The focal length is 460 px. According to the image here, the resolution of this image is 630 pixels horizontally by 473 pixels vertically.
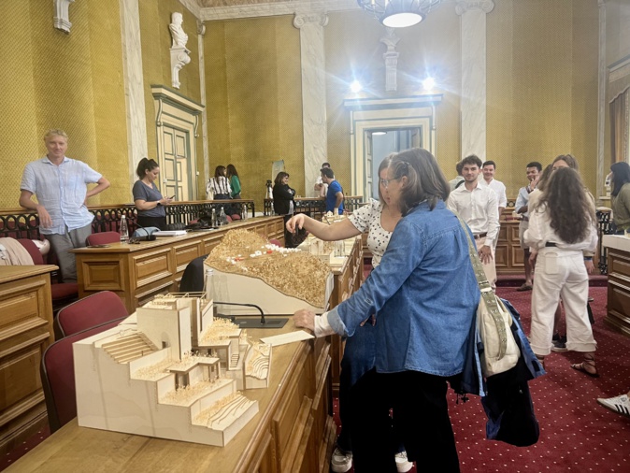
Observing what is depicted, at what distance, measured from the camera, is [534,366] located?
1.76 metres

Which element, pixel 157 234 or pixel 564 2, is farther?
pixel 564 2

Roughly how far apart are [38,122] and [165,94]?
3.28m

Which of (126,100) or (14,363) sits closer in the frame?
(14,363)

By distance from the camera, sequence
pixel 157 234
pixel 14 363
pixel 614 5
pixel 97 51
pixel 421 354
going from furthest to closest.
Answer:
pixel 614 5 → pixel 97 51 → pixel 157 234 → pixel 14 363 → pixel 421 354

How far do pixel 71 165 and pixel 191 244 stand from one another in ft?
4.32

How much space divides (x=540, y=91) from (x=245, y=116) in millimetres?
7111

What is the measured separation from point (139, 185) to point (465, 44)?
8.90 meters

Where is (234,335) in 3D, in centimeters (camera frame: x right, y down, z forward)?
(-21, 26, 121)

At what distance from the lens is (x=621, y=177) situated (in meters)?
4.49

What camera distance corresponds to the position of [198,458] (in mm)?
859

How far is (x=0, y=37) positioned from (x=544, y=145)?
10.5m

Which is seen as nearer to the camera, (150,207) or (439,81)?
(150,207)

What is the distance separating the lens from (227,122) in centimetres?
1188

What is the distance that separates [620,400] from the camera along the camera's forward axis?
284 centimetres

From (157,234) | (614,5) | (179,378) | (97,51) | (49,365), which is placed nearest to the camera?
(179,378)

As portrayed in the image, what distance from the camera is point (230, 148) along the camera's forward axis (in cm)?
1191

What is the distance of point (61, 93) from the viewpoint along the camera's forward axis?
6730 mm

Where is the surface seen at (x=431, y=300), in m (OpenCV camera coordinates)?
(0.41, 0.23, 1.63)

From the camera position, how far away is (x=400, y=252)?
1.59 meters

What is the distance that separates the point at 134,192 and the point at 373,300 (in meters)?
4.00

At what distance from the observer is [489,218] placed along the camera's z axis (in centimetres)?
444

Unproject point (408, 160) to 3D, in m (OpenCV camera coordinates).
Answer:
(0.36, -0.29, 1.74)
